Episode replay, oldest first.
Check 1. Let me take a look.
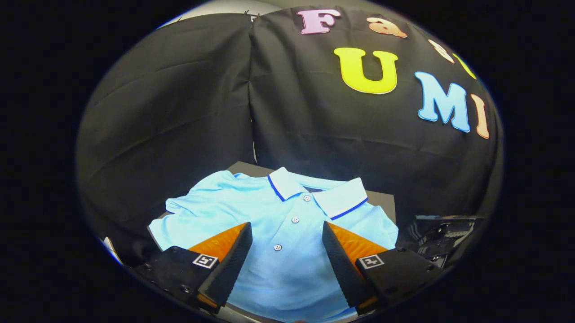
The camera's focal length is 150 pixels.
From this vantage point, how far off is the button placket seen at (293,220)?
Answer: 18 cm
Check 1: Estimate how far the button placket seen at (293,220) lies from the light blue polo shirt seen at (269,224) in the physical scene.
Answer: 3 cm
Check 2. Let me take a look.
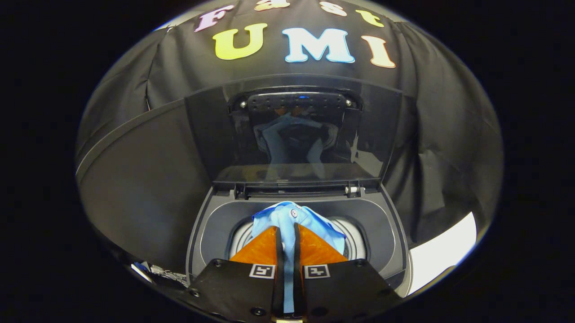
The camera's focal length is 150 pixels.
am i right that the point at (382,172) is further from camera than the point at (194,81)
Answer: no
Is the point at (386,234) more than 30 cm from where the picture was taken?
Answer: no
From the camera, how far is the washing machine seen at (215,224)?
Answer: 23 cm
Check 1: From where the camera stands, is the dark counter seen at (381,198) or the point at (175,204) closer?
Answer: the point at (175,204)
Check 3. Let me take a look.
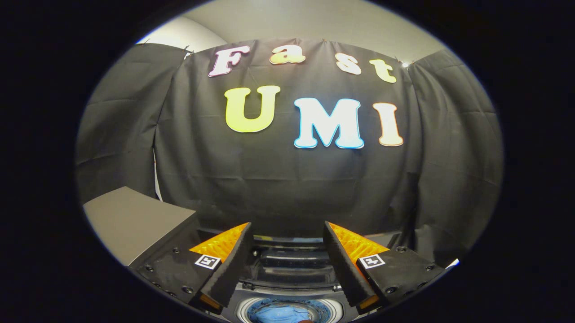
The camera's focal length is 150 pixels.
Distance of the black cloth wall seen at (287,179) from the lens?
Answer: 73 cm
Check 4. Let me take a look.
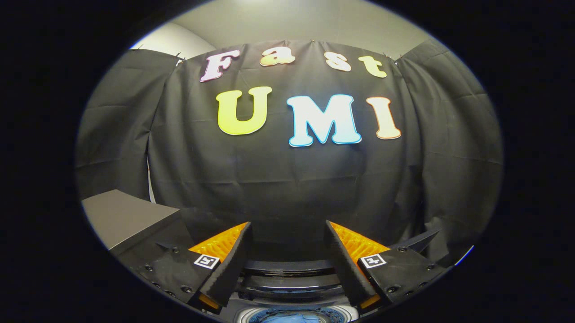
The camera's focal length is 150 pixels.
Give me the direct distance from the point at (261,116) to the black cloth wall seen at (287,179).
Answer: 38 cm
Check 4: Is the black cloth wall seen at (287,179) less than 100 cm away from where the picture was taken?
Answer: yes
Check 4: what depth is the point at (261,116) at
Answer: 69 cm
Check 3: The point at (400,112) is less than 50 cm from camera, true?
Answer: no
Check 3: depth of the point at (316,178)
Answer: 72 cm
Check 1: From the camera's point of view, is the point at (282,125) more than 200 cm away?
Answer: no
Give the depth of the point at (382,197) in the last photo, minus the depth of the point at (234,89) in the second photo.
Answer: 50 cm
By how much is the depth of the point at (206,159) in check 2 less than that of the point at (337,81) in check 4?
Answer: 42 cm
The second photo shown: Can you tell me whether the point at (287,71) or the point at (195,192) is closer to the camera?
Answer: the point at (195,192)
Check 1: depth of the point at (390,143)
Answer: 60 cm
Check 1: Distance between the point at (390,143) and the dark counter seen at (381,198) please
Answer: 52 cm
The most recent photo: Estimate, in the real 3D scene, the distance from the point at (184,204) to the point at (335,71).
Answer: 127 cm
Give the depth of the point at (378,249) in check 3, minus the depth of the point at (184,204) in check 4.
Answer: -59 cm
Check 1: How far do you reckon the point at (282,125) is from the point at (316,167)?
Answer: 34 cm
